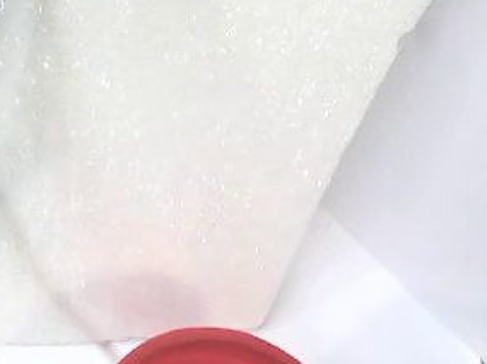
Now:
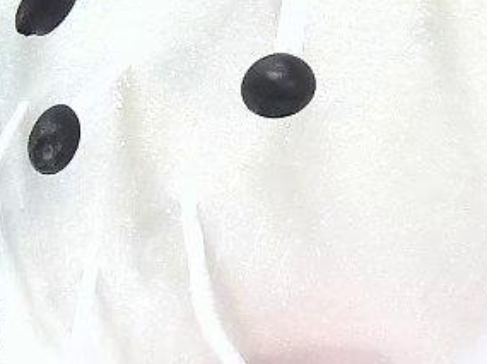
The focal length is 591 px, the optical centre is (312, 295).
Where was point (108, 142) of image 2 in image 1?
out of view
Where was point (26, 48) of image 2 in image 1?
out of view
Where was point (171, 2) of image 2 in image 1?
out of view
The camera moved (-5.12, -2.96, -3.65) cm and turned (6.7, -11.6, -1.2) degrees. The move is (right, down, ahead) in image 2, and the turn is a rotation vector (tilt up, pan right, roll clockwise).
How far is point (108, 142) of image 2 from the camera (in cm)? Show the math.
Same point in image 1: out of view, so can't triangulate
Estimated depth ~ 14.7 cm
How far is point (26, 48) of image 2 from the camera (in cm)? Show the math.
Same point in image 1: out of view, so can't triangulate
Estimated depth ~ 15.0 cm
